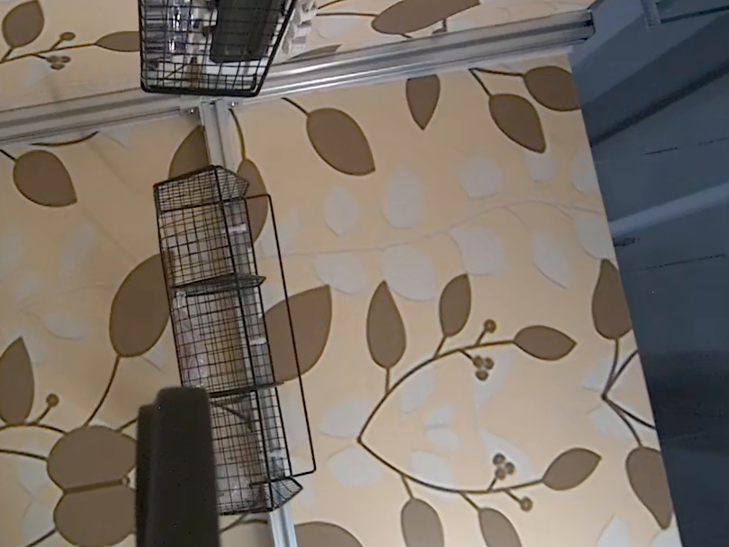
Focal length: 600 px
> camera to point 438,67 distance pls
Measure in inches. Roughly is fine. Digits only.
37
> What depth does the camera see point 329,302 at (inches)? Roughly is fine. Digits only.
33
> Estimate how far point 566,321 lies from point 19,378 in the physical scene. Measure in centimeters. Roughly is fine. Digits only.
76
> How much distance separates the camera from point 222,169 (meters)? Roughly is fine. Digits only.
0.81
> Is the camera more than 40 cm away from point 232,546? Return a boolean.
True
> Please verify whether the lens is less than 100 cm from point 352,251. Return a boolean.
True
